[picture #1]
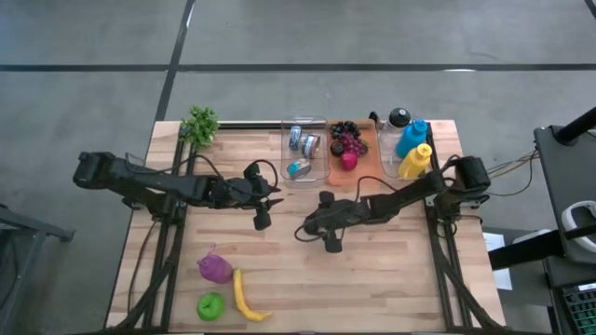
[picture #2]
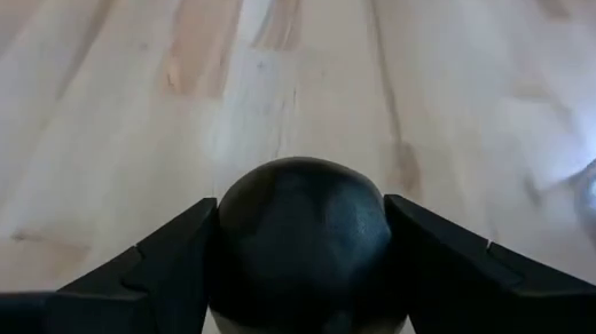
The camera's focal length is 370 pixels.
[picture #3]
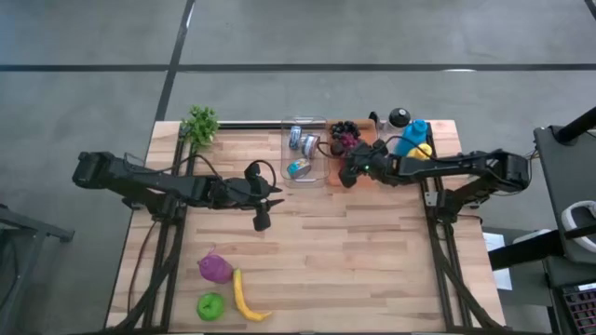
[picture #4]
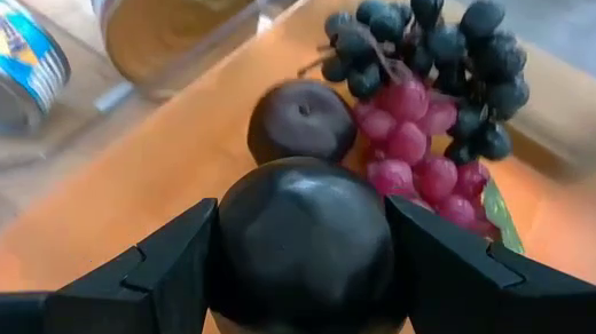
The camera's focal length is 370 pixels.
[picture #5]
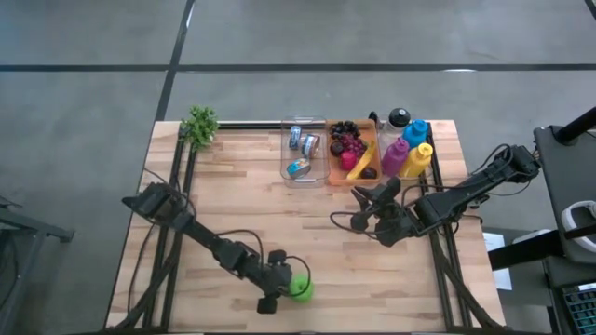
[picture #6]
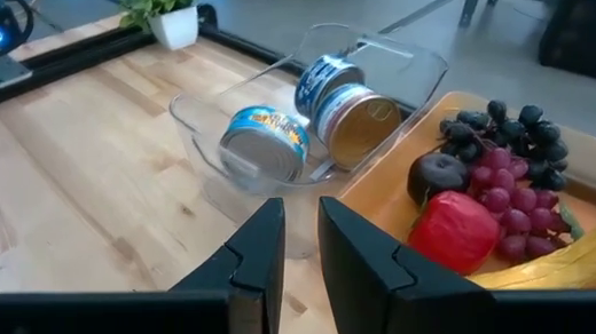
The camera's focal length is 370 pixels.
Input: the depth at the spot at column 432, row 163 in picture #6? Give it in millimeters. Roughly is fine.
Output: Roughly 354 mm.
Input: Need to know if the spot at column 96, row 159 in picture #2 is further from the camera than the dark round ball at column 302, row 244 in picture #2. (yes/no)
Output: yes
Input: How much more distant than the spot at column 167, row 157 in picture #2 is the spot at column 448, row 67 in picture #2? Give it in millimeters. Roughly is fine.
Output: 69 mm behind.
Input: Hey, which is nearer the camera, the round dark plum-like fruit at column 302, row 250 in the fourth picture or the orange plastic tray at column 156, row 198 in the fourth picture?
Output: That's the round dark plum-like fruit.
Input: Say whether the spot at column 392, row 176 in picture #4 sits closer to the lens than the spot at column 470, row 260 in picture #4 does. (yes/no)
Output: no
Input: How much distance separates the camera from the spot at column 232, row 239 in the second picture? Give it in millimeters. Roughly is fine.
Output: Looks like 86 mm.
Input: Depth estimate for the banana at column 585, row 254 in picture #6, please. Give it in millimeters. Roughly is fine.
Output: Approximately 277 mm.
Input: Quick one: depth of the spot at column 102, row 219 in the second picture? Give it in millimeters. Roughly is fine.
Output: About 163 mm from the camera.
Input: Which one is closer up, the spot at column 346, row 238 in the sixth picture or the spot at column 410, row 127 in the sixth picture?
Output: The spot at column 346, row 238 in the sixth picture is nearer.
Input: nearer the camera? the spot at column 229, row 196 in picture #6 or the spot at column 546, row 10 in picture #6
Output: The spot at column 229, row 196 in picture #6 is in front.
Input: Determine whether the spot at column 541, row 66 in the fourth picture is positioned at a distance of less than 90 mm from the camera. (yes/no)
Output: no
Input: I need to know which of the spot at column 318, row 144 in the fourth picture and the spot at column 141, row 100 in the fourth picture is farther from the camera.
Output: The spot at column 141, row 100 in the fourth picture.
